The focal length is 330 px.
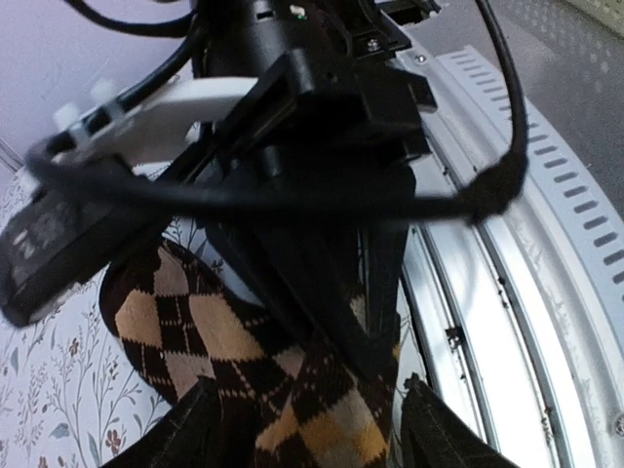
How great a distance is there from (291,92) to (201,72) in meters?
0.060

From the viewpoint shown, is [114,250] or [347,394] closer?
[114,250]

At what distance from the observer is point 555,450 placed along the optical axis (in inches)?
3.49

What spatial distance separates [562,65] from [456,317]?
227mm

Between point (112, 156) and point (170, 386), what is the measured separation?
12.6 centimetres

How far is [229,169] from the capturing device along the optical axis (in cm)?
10.4

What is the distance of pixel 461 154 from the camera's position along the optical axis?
18.1 cm

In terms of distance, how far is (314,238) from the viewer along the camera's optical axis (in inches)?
3.75

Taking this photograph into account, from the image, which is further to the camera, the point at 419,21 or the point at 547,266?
the point at 419,21

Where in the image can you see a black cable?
(487, 186)

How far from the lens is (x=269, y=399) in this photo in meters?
0.130

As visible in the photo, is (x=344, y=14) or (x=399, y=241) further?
(x=344, y=14)

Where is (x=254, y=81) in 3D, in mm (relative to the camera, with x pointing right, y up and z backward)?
(-16, 44, -92)

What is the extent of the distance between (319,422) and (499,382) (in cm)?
7.8

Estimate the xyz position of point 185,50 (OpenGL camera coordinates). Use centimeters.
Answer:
(-3.4, 5.0, -7.9)

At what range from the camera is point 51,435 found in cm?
16.4

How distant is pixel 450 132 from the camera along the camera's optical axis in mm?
192

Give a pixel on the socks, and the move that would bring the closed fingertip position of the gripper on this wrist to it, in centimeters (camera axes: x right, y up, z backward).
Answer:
(196, 332), offset (-5.7, 0.0, -6.1)

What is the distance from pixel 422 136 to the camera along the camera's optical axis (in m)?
0.105
